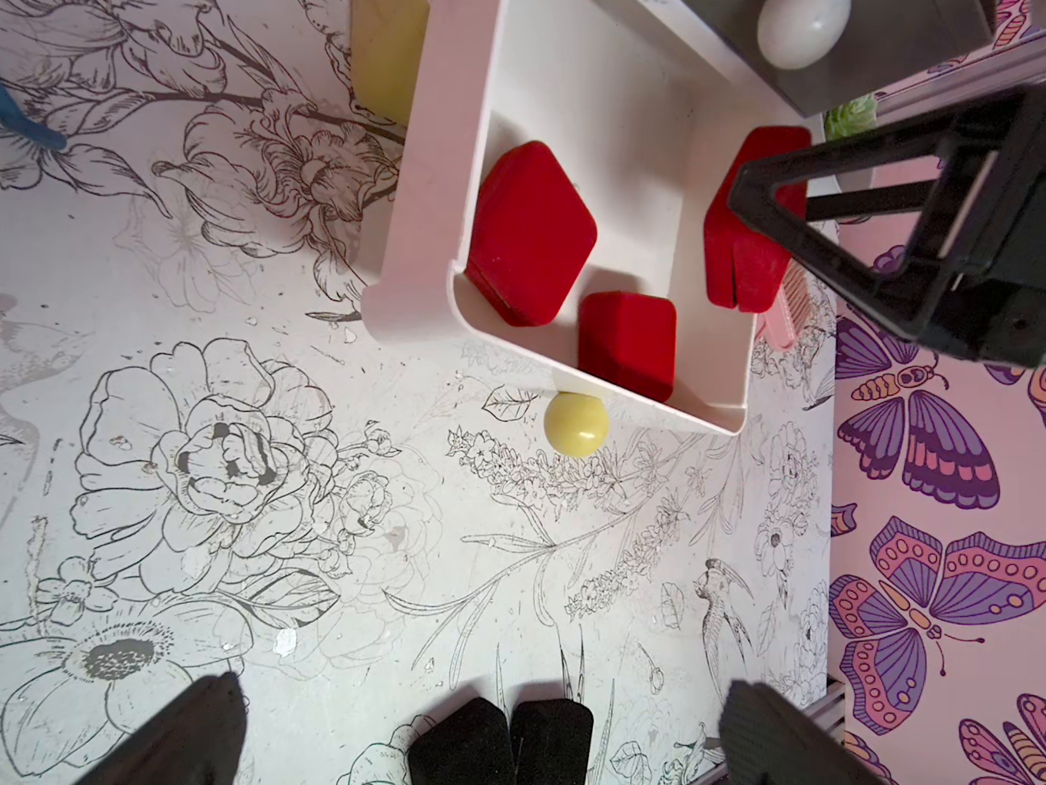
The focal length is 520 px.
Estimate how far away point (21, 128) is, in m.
0.19
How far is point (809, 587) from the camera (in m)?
0.64
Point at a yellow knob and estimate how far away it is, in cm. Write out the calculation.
Location: (574, 419)
Edges: (543, 421), (608, 429)
Apparent size = √((608 - 543)² + (429 - 421)²) = 65 px
True size ≈ 2.9 cm
Distance = focal length × true size / apparent size = 520 × 2.9 / 65 = 23.2 cm
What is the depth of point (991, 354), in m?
0.14
